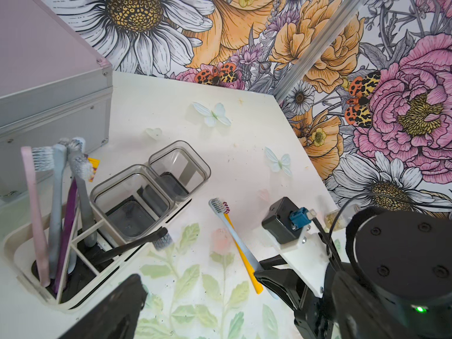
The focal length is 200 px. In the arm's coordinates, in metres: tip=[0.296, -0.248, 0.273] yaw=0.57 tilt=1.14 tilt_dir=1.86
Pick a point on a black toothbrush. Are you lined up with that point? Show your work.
Black toothbrush: at (127, 246)
Spot straight below the gripper: (146, 307)
Gap right in the picture ≈ -0.049 m
Gap up in the picture ≈ 0.048 m
Picture right, in the arm's axes = (cos(yaw), sin(yaw)) = (cos(0.57), sin(0.57)) = (0.842, 0.540)
Picture up, in the arm's axes = (-sin(yaw), cos(yaw)) = (-0.540, 0.842)
Move = gap right × picture right + gap up × picture up = -0.049 × (0.842, 0.540) + 0.048 × (-0.540, 0.842) = (-0.067, 0.014) m
Target = tip + move = (0.296, -0.248) + (-0.067, 0.014) = (0.229, -0.234) m
Distance to move = √((-0.067)² + 0.014²) = 0.068 m
Lined up (within 0.02 m)? 0.068 ≥ 0.02, so no
